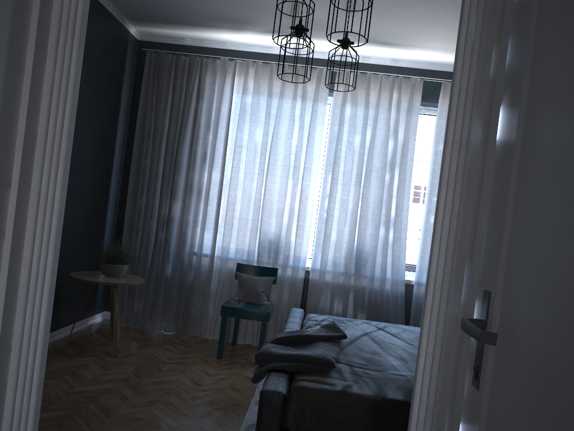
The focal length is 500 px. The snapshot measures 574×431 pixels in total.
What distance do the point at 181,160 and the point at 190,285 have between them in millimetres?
1254

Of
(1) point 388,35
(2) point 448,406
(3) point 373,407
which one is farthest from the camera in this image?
(1) point 388,35

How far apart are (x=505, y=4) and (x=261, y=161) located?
3801 mm

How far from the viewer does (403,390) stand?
2.23 metres

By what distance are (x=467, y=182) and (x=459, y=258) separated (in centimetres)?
18

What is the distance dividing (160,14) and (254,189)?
72.1 inches

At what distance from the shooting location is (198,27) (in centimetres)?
478

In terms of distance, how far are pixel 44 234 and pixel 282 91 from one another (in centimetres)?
384

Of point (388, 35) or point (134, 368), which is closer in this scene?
point (134, 368)

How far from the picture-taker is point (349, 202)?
4.84 m

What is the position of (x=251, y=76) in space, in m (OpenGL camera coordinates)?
(-0.35, 1.46, -4.91)

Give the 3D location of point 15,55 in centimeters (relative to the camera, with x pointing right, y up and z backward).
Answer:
(-64, 39, -117)

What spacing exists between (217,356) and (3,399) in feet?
10.3

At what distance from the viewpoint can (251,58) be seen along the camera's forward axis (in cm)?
513

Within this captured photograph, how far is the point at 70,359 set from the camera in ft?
12.5

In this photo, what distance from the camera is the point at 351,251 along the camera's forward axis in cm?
479

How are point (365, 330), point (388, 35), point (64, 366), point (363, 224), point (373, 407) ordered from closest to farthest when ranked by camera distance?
1. point (373, 407)
2. point (365, 330)
3. point (64, 366)
4. point (388, 35)
5. point (363, 224)

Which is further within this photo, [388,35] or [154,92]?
[154,92]

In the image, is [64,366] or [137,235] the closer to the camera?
[64,366]

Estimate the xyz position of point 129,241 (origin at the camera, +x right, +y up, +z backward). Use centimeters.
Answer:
(-159, -18, -499)

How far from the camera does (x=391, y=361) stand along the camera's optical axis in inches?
101

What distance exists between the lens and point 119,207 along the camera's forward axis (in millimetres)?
5230

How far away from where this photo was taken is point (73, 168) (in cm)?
423
